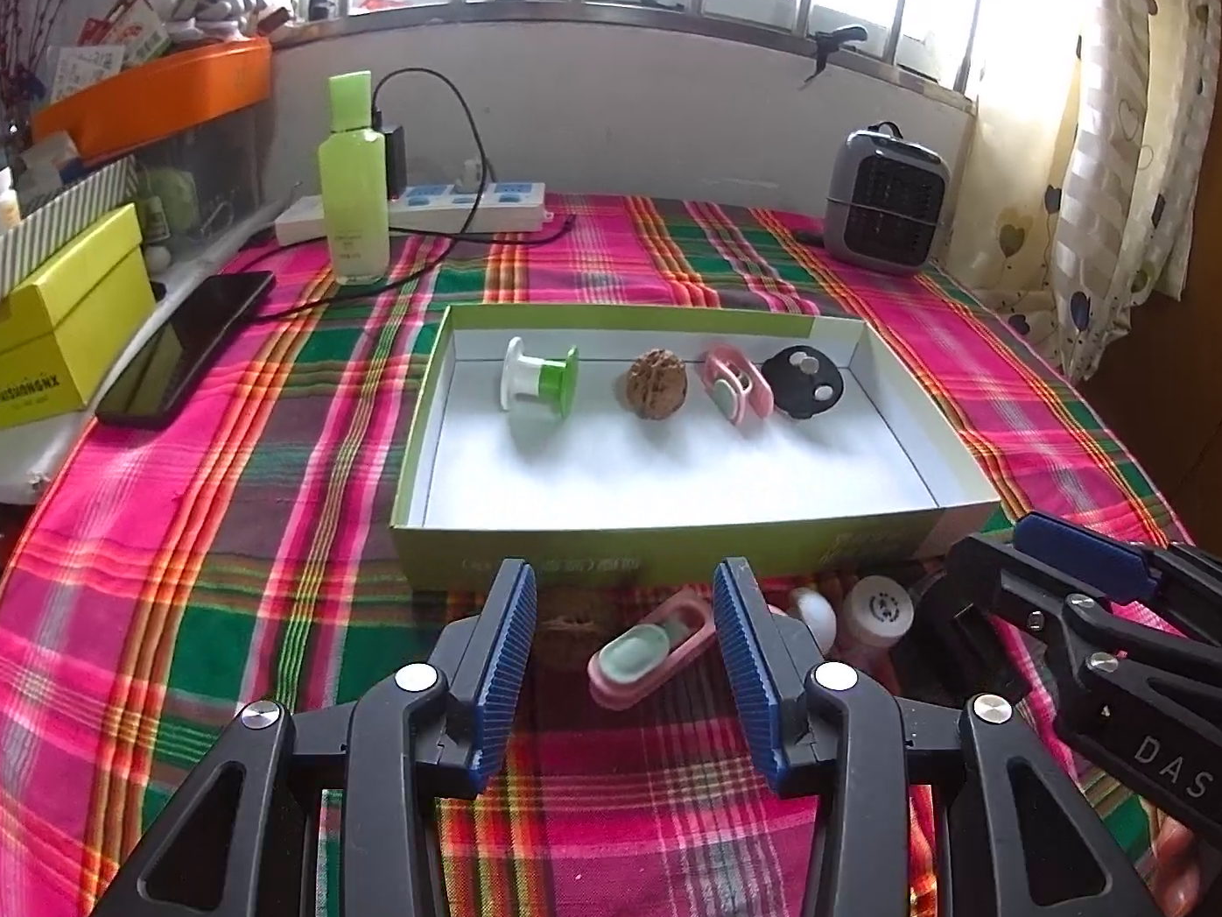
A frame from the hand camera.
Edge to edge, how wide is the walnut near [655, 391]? Roughly 2.8 centimeters
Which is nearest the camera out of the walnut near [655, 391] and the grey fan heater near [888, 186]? The walnut
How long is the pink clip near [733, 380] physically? Roughly 4.4 centimeters
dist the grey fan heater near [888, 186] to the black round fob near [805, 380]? Roughly 28.7 centimeters
